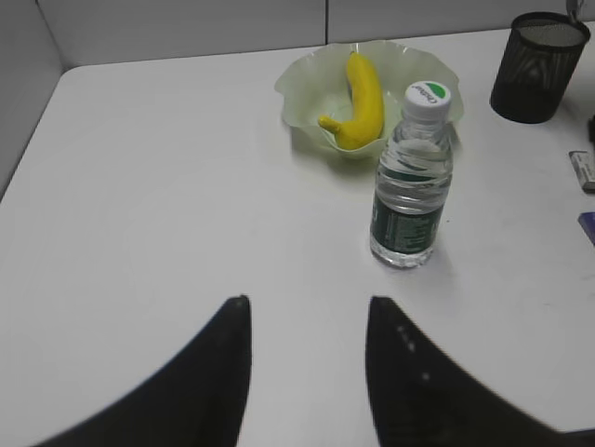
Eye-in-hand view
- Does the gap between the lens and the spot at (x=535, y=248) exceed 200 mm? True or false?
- true
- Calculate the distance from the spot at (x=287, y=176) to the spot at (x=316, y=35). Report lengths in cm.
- 28.2 cm
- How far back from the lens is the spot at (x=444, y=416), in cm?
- 6.8 cm
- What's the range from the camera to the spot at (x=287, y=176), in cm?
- 50.8 cm
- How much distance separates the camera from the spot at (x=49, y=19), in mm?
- 628 mm
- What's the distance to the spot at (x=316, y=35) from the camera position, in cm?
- 68.1 cm
